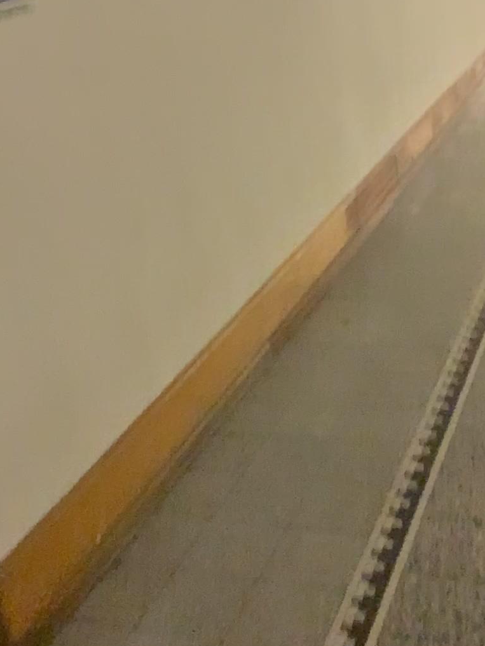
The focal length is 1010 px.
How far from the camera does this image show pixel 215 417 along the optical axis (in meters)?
2.99

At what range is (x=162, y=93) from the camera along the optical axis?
2.63 meters

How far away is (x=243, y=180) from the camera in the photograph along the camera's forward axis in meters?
3.19

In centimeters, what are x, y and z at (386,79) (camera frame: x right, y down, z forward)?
(69, -117, 480)

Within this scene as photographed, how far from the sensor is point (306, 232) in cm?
373

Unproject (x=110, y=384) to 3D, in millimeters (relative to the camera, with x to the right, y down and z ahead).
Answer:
(-314, 146, 2418)

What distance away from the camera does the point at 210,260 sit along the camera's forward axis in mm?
2964

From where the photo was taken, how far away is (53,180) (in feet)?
7.08

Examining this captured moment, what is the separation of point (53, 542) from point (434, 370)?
1.41 meters

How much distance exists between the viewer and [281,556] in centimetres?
233

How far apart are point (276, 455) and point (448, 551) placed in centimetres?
64

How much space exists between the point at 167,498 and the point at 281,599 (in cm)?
53

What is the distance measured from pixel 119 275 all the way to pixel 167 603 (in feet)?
2.52

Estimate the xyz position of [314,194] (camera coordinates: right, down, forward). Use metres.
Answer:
(0.28, -0.49, 3.83)

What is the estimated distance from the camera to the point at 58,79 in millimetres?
2157

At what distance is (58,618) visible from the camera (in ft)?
7.18
